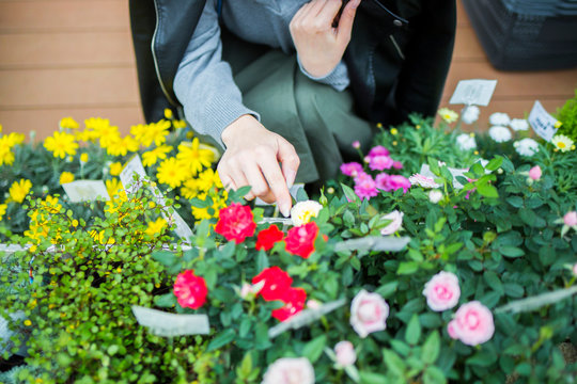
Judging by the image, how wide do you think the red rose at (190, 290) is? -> The red rose at (190, 290): about 3.5 centimeters.
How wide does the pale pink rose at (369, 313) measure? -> Probably around 3.6 centimeters.
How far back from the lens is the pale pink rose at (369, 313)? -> The camera is 45.1 centimeters from the pale pink rose at (369, 313).
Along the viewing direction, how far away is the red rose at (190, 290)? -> I'd say 48.2 centimeters.
